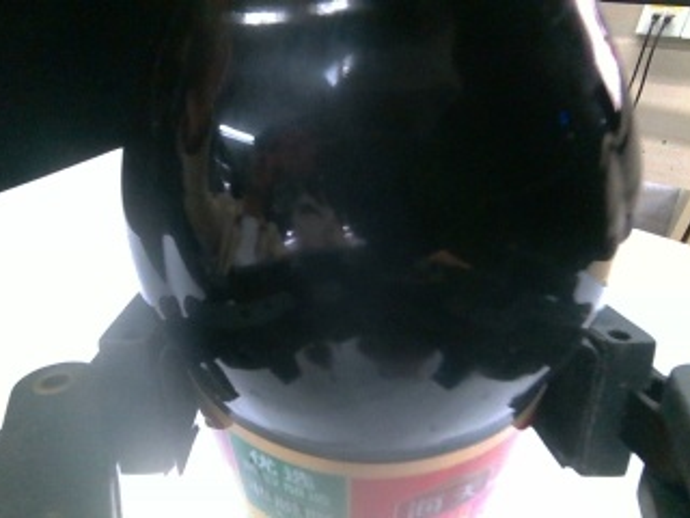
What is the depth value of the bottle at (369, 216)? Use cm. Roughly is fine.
~5 cm
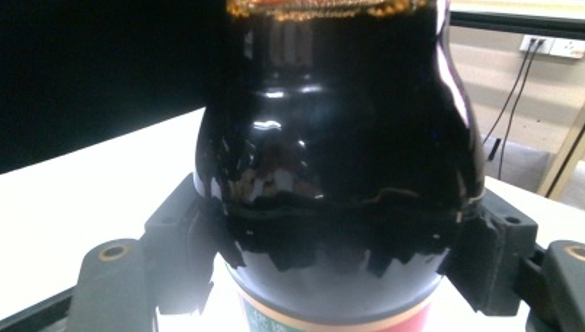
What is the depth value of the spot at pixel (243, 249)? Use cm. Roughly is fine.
~6 cm
